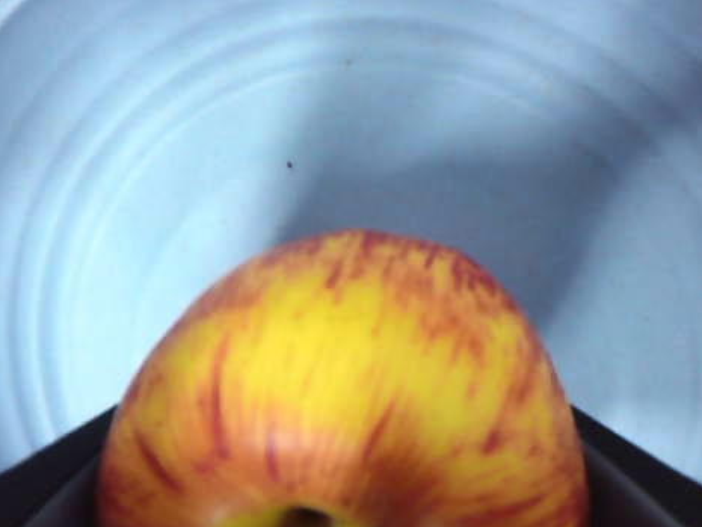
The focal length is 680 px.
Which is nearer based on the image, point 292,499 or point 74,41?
point 292,499

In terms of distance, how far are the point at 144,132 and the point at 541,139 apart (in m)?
0.083

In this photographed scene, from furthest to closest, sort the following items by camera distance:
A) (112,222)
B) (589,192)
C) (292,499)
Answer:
(112,222) → (589,192) → (292,499)

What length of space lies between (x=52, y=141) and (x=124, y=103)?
20mm

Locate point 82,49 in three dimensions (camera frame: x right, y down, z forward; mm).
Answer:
(-57, -45, 145)

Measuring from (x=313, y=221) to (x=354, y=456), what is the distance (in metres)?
0.077

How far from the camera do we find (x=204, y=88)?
143 mm

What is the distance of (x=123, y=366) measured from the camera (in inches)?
6.38

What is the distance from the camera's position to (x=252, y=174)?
14.6 centimetres

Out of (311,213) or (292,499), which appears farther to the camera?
(311,213)

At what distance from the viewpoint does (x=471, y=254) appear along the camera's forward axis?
0.464 ft

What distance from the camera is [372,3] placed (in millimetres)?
133

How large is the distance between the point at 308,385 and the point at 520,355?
0.028 m

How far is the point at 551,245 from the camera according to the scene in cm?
13.8

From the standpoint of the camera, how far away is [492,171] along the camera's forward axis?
0.136 m

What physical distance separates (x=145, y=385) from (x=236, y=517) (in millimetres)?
20

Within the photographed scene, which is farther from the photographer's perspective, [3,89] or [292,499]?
[3,89]

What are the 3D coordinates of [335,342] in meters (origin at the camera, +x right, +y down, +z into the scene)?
(-0.002, 0.009, 0.079)

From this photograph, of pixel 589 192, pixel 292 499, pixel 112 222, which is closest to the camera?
pixel 292 499

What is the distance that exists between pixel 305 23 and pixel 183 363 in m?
0.081

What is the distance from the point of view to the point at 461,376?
0.079 metres

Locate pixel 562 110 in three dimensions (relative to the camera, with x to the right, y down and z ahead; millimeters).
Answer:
(40, -29, 131)

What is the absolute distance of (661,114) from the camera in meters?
0.128
